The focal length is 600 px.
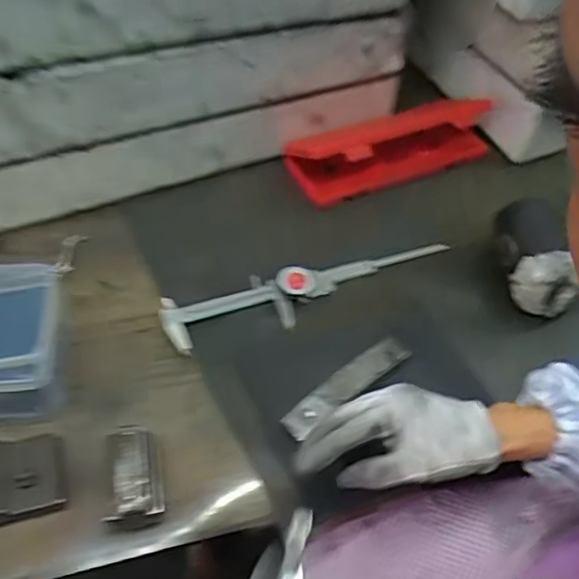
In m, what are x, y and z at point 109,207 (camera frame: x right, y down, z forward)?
(-0.216, -0.098, 0.720)

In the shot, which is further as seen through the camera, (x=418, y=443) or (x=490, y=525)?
(x=490, y=525)

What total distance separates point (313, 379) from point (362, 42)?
39.7cm

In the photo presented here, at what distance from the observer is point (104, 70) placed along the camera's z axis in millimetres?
598

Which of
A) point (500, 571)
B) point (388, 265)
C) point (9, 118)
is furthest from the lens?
point (388, 265)

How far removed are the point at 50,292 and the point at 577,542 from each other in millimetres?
509

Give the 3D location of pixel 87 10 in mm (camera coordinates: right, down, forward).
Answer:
(-186, -257, 552)

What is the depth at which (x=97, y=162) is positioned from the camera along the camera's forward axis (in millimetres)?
672

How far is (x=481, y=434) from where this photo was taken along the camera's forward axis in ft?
1.424

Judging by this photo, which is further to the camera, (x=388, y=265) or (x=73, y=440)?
(x=388, y=265)

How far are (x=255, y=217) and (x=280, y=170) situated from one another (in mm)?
79

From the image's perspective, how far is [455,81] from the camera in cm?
83.8

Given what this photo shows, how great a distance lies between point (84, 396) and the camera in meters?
0.556

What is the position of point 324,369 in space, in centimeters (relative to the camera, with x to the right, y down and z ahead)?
(3.6, 8.2, 61.0)

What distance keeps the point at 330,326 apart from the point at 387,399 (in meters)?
0.202

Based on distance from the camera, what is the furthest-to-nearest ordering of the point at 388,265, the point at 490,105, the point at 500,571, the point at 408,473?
the point at 490,105, the point at 388,265, the point at 500,571, the point at 408,473

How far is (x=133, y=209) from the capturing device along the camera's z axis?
72.6cm

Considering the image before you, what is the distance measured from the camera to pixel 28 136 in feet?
1.959

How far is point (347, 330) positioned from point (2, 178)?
15.61 inches

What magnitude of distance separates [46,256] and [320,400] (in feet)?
1.175

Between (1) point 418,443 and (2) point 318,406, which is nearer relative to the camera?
(1) point 418,443

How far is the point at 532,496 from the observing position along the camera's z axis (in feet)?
1.866

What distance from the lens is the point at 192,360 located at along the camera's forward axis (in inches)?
23.26
